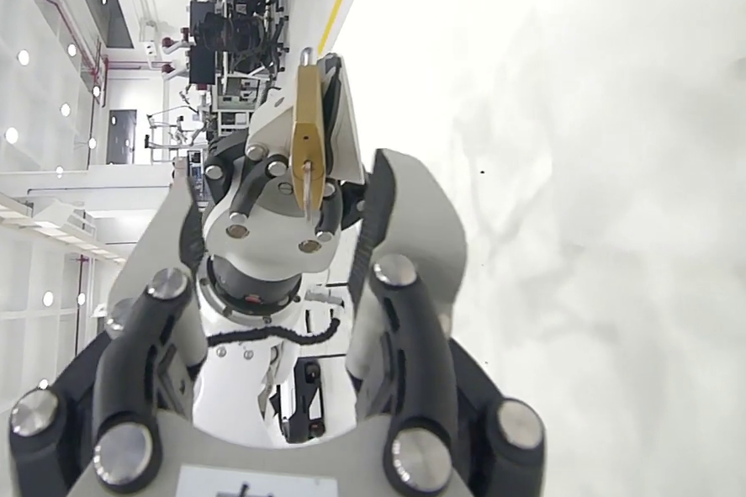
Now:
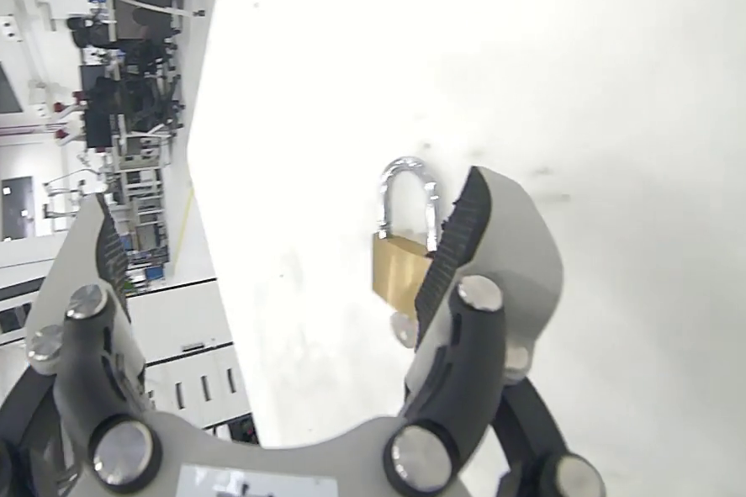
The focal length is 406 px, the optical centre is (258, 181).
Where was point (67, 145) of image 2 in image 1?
[172, 80]
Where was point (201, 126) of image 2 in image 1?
[365, 10]
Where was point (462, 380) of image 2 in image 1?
on the gripper
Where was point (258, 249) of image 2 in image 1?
[443, 138]
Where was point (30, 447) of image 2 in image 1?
on the gripper
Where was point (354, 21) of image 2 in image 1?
out of view
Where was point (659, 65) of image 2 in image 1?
out of view
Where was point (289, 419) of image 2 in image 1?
hidden
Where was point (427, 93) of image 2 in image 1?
out of view
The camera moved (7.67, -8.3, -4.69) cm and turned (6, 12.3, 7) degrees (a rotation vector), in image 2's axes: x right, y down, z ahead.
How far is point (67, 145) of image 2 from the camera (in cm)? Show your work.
Same point in image 1: (172, 80)
Lens distortion: small
Without the rotation = (172, 80) rotated by (-6, -12.3, -7) degrees = (68, 136)
Shift in y = 136 - 145 = -9 px, too small to triangulate
Depth ~ 567.1 cm
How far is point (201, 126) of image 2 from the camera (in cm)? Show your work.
Same point in image 1: (365, 10)
Lens distortion: small
Without the rotation = (365, 10) rotated by (-6, -12.3, -7) degrees = (256, 56)
Shift in y = 56 - 126 = -70 px
Pixels from centre = 56 - 181 = -125 px
Depth = (focal length * move down - pixels from centre * move ahead) / shift = (406 * (-8.3) - (-125) * (-4.69)) / (-70) = (-3369.8 - 586.25) / (-70) = -3956.05 / (-70) = 56.5 cm
